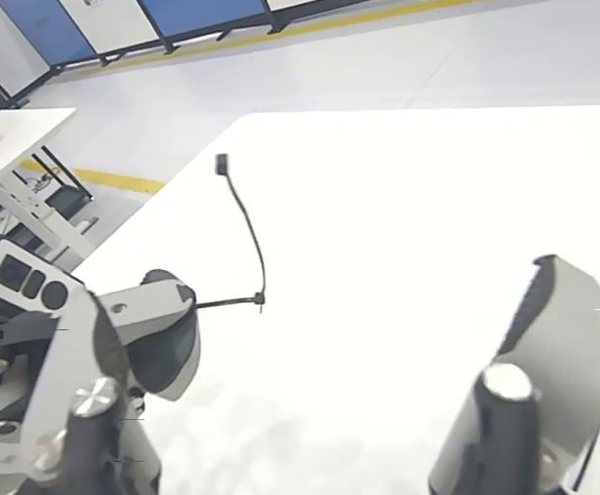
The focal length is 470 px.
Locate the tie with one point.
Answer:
(260,299)

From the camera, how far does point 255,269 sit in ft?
1.47

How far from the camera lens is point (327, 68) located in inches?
90.91

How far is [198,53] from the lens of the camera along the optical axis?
11.124 ft

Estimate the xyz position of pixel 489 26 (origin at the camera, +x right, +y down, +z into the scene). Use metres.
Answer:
(0.818, -0.933, 1.935)

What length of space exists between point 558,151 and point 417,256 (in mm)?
156

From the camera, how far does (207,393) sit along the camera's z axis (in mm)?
360

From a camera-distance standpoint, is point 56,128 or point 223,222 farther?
point 56,128

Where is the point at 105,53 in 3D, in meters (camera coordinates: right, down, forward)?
(-1.876, -1.883, 4.445)

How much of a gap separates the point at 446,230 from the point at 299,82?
84.21 inches

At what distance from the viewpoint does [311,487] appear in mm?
270

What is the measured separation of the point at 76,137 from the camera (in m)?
3.34

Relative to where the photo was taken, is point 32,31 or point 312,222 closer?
point 312,222

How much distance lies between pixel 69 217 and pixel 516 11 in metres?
2.36

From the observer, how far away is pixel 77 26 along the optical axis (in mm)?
4400

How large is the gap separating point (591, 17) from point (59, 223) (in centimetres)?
205.6

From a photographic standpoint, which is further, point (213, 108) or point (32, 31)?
point (32, 31)

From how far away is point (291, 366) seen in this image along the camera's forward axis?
344mm
